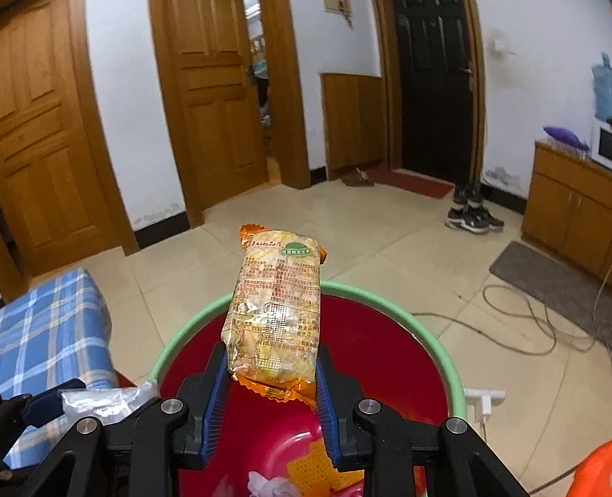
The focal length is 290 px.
Query: Which object has the greater depth, the orange snack packet located at (x=276, y=317) or pixel (x=118, y=267)?
Result: Pixel (x=118, y=267).
Query: Guess how far pixel (x=508, y=158) is from the lens.
Result: 1.706 m.
Query: Need depth of pixel (x=178, y=430) from the camera.
Result: 0.062 m.
Query: how far is pixel (x=508, y=158) from the orange snack packet located at (x=276, y=317) in real life
Result: 2.320 m.
Query: Estimate depth: pixel (x=111, y=198).
Result: 1.354 m.
Query: Need depth of pixel (x=373, y=192) from the camera.
Result: 2.094 m.
Query: What's the camera depth reading for pixel (x=371, y=370)?
Result: 0.270 m.
Query: How far does the camera sit from pixel (x=444, y=303)?
Result: 1.019 m.
